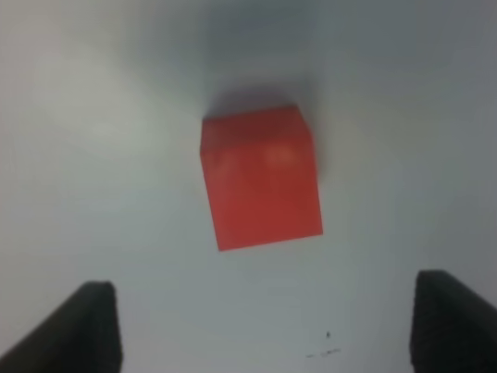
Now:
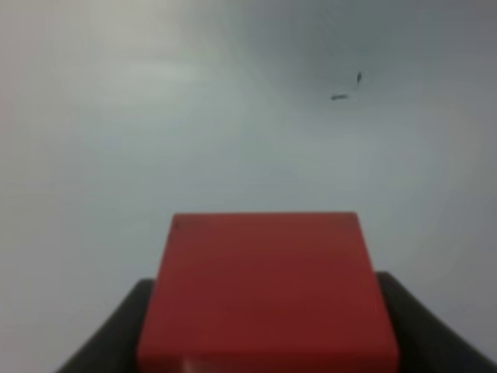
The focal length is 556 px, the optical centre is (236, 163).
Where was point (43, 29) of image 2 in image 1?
out of view
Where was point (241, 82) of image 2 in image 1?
[200, 201]
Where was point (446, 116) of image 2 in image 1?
[400, 198]
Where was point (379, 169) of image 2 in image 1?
[348, 257]
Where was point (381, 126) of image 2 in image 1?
[341, 217]
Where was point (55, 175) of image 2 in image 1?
[33, 318]
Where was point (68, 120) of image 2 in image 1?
[37, 265]
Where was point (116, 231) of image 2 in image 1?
hidden
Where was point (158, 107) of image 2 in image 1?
[124, 237]
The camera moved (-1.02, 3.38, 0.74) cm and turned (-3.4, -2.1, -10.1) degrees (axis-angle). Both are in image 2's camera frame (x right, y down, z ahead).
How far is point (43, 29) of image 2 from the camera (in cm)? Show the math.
Same point in image 1: out of view, so can't triangulate
Depth: about 22.9 cm
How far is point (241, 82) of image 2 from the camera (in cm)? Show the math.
Same point in image 1: (200, 201)
Lens distortion: small
With the camera's turn undone = (200, 201) rotated by (3.4, 2.1, 10.1) degrees = (217, 163)
Parallax in y = 163 - 82 = 81 px
Pixels from centre = 163 - 163 = 0 px
Depth = (focal length * move down - pixels from centre * move ahead) / parallax = (556 * 3.38 - 0 * 0.74) / 81 = (1879.28 - 0) / 81 = 1879.28 / 81 = 23.2 cm
